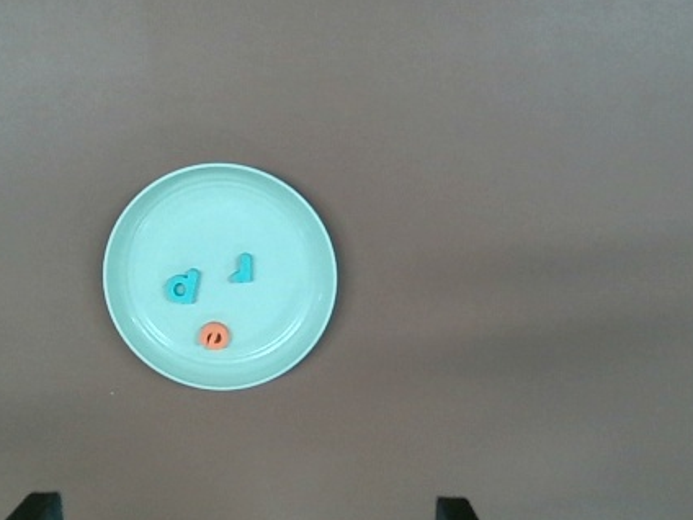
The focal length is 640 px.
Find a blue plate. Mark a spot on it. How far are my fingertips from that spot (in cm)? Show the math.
Where the fingertips would meet: at (254, 510), depth ≈ 16.4 cm
Blue plate: at (218, 257), depth ≈ 55.8 cm
Forward = object depth - fingertip depth = 55.8 - 16.4 = 39.4 cm
Right of the fingertips ≈ -5.8 cm
Down from the fingertips ≈ -8.0 cm
Total distance = sqrt(forward^2 + right^2 + down^2) = sqrt(39.4^2 + (-5.8)^2 + (-8.0)^2) = 40.6 cm
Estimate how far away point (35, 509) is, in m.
0.137
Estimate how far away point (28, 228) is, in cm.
55.1
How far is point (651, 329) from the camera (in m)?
0.589
